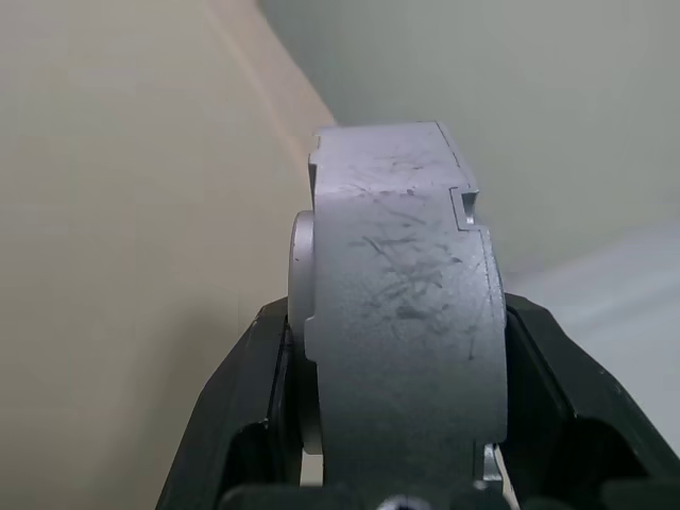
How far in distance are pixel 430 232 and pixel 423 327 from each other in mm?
17

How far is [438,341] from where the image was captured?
0.07 metres

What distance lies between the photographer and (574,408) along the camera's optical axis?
0.198 ft

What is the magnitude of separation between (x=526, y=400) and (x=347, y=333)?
0.103 feet

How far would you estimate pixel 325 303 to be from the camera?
7.0 cm

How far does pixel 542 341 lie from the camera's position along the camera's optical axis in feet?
0.23

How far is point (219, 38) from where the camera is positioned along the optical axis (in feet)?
1.17

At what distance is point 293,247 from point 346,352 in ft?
0.08

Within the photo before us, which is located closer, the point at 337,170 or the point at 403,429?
the point at 403,429

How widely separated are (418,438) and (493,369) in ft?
0.05

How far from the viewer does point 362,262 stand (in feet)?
0.24

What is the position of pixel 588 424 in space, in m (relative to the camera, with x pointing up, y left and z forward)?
(-0.024, -0.035, 0.060)

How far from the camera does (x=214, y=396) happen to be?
2.55 inches

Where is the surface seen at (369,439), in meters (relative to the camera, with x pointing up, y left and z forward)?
(-0.029, -0.004, 0.066)

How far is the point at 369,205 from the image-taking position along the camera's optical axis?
0.08 metres

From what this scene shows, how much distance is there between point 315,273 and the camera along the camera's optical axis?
0.07 m

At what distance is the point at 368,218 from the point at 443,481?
0.150 ft

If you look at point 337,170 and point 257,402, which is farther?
point 337,170

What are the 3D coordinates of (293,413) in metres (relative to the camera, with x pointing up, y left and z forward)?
(-0.027, 0.009, 0.072)
